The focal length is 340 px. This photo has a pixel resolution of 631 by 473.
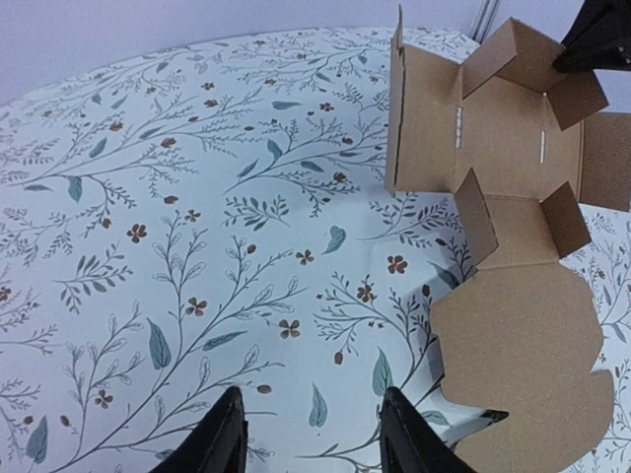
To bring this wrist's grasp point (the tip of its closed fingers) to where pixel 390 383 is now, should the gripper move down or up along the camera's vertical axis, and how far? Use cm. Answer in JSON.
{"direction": "down", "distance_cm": 4.3}

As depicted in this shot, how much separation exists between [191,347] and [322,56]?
412 mm

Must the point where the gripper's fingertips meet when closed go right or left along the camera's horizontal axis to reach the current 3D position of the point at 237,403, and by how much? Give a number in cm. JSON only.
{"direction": "left", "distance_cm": 2.1}

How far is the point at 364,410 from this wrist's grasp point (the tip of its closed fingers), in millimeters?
108

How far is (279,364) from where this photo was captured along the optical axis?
7.58 inches

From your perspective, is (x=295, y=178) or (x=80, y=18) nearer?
(x=295, y=178)

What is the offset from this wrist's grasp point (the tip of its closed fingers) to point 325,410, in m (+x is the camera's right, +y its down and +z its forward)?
(0.007, 0.053, 0.086)

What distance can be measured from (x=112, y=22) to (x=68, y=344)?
1.351ft

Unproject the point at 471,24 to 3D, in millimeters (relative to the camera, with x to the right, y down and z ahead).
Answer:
(378, -492, 634)

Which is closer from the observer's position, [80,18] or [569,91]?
[569,91]

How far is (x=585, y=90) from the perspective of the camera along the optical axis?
0.194 meters

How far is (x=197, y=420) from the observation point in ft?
0.543

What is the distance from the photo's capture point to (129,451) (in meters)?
0.146

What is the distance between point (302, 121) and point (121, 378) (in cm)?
28.1

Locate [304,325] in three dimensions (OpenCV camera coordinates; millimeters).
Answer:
(-6, 60, 209)

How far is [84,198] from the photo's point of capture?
0.245m

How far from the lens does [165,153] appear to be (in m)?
0.286

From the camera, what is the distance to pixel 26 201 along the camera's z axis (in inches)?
9.22

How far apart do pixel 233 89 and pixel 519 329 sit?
1.217ft

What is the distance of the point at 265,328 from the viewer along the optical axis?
20.5 centimetres

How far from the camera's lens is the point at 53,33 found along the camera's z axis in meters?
0.302

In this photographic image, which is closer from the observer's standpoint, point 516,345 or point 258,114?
point 516,345

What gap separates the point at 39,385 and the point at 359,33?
0.627m

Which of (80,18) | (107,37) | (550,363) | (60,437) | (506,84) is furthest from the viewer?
(107,37)

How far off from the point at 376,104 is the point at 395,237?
189 millimetres

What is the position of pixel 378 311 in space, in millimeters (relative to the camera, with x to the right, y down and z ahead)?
(44, 55, 220)

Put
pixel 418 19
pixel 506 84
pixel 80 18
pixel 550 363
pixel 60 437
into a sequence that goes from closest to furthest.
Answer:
pixel 60 437
pixel 550 363
pixel 506 84
pixel 80 18
pixel 418 19
